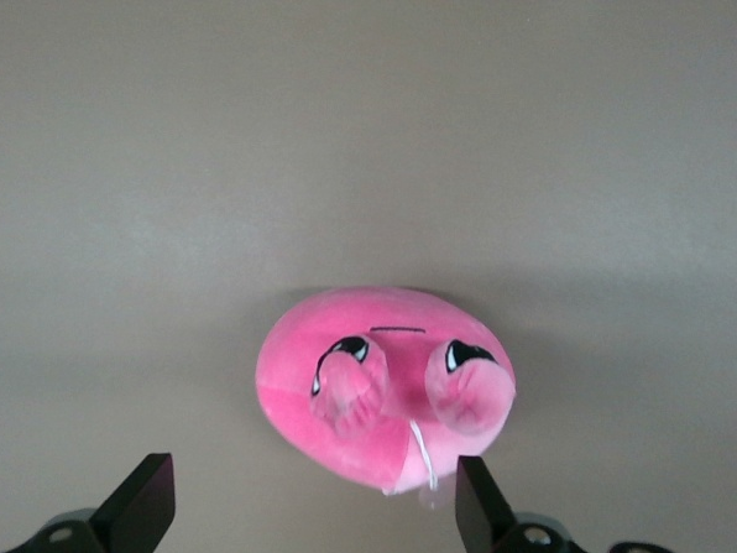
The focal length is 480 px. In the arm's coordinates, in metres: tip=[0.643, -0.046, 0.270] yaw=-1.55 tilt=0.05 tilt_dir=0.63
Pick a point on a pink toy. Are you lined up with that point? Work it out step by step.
Pink toy: at (381, 380)
Where the gripper would land: (331, 411)
Error right in the picture ≈ 0.027 m
Error up in the picture ≈ 0.016 m
Picture right, in the arm's axes = (cos(yaw), sin(yaw)) = (cos(-1.55), sin(-1.55)) = (0.021, -1.000)
Picture up, in the arm's axes = (-sin(yaw), cos(yaw)) = (1.000, 0.021)
Move = error right × picture right + error up × picture up = 0.027 × (0.021, -1.000) + 0.016 × (1.000, 0.021) = (0.017, -0.027) m
Goal = tip + move = (0.643, -0.046) + (0.017, -0.027) = (0.660, -0.073) m
Length of the move = √(0.017² + (-0.027)²) = 0.032 m
Lined up (within 0.02 m)? 0.032 ≥ 0.02, so no
